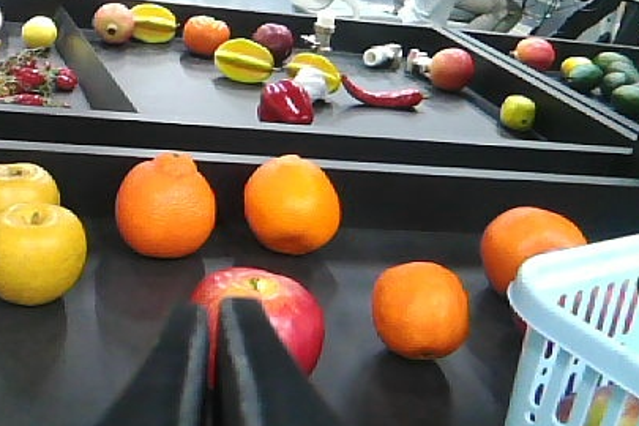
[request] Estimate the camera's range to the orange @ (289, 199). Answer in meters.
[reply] 0.731 meters
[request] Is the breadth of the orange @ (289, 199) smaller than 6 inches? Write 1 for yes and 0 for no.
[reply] 1
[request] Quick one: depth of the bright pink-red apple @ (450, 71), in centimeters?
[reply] 142.0 centimeters
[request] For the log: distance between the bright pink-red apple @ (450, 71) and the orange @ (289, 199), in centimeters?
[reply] 79.9 centimeters
